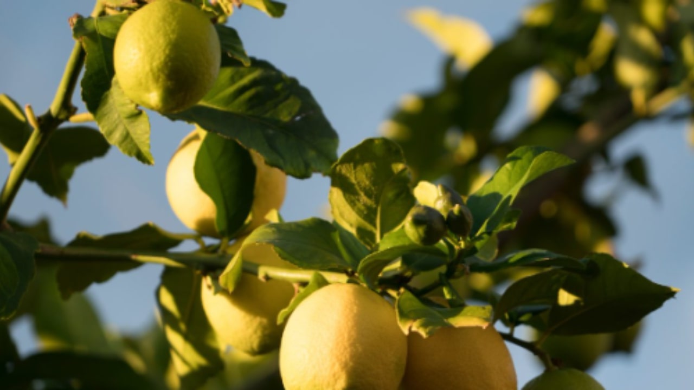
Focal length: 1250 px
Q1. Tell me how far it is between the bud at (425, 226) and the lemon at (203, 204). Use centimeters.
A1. ~17.8 centimeters

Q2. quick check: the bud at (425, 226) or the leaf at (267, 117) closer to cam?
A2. the bud

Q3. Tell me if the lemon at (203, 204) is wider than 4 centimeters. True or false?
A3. true

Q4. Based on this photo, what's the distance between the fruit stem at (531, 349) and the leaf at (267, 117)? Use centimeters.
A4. ~18.8 centimeters

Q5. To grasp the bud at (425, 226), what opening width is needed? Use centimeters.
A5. ~1.9 centimeters

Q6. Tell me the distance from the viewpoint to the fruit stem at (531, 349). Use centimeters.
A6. ~65.7 centimeters

